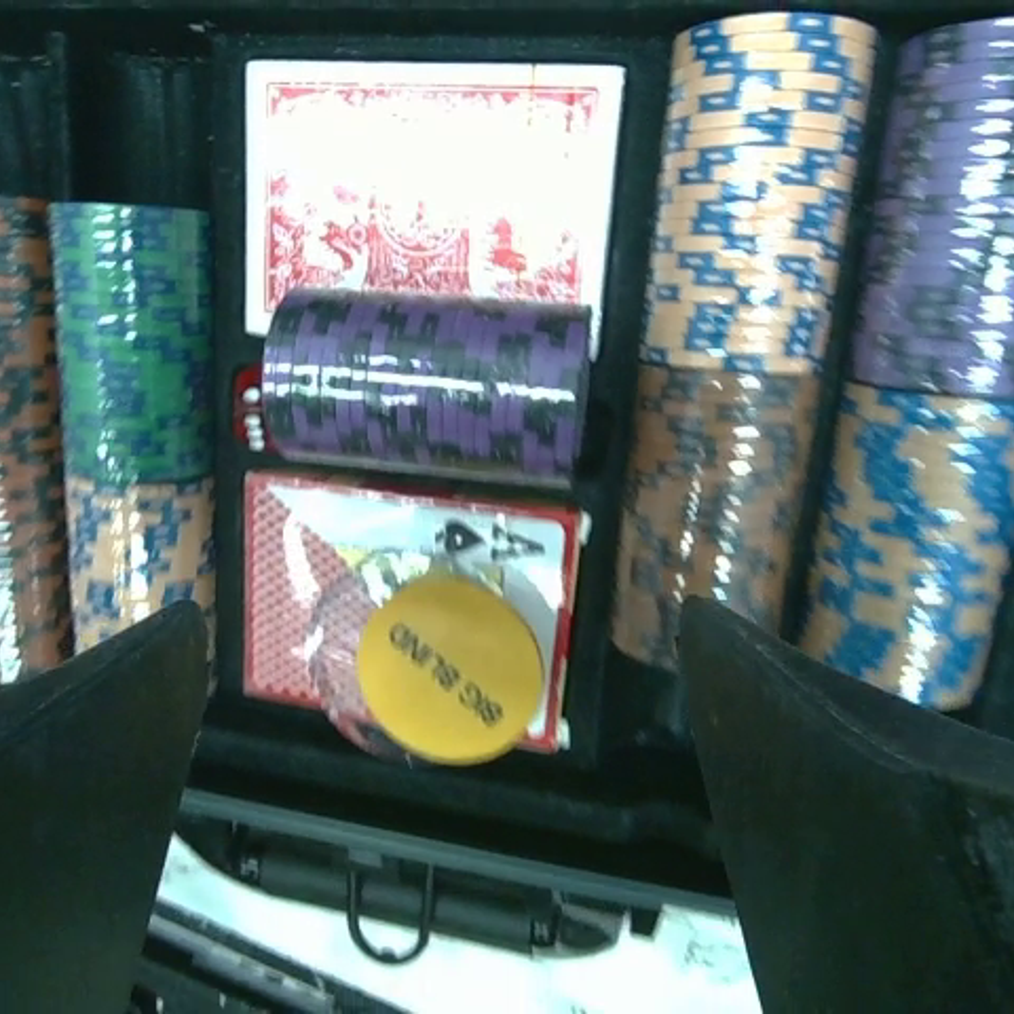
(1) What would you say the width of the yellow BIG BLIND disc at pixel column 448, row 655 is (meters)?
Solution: 0.048m
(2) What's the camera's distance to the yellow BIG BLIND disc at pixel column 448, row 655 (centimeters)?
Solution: 20.6cm
